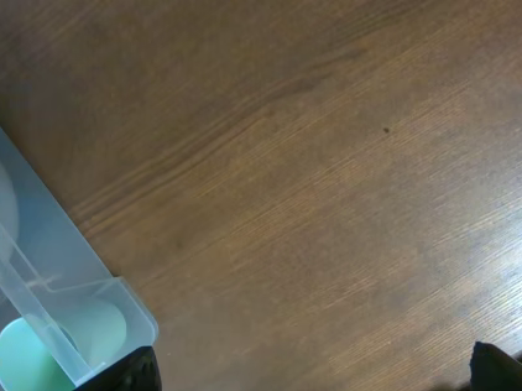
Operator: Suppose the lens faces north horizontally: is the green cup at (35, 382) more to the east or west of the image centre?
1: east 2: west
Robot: 2: west
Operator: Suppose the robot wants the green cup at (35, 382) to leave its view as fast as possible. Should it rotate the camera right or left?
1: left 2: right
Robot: 2: right
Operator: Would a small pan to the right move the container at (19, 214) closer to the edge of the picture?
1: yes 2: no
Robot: 1: yes
